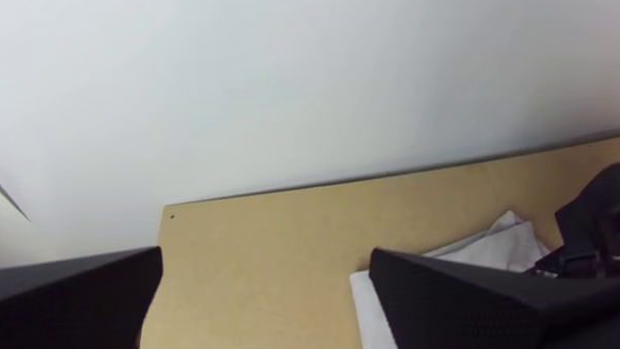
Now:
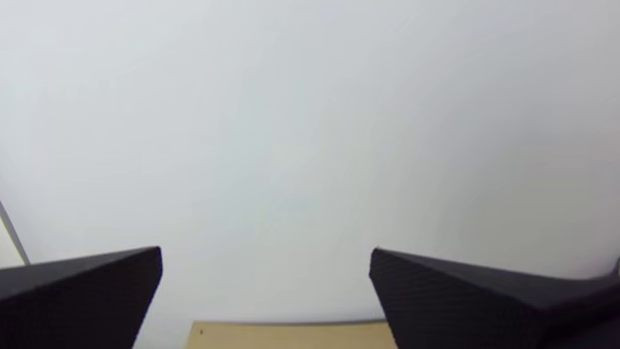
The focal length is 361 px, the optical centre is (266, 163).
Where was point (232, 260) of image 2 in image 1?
[185, 135]
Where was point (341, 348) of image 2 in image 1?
[314, 214]
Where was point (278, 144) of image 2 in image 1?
[204, 5]
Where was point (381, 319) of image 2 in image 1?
[355, 180]
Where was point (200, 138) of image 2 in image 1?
[122, 16]
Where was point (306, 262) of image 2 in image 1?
[262, 125]
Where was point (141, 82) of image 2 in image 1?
out of view
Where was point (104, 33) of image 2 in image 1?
out of view
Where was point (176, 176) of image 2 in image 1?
[107, 61]
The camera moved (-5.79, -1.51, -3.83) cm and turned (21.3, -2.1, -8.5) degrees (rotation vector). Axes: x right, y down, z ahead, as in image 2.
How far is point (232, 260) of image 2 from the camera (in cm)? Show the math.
Match in image 1: (185, 135)
Lens distortion: small
With the camera's turn undone = (185, 135) rotated by (-21.3, 2.1, 8.5) degrees = (191, 260)
Parallax in x = 191 − 232 = -41 px
Pixels from centre = 191 − 266 = -75 px
Depth = (focal length × move right − pixels from centre × move ahead) / parallax = (361 × (-5.79) − (-75) × (-3.83)) / (-41) = (-2090.19 − 287.25) / (-41) = -2377.44 / (-41) = 58.0 cm
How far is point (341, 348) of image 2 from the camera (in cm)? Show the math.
Match in image 1: (314, 214)
Lens distortion: too large to triangulate
Depth ≈ 55.7 cm
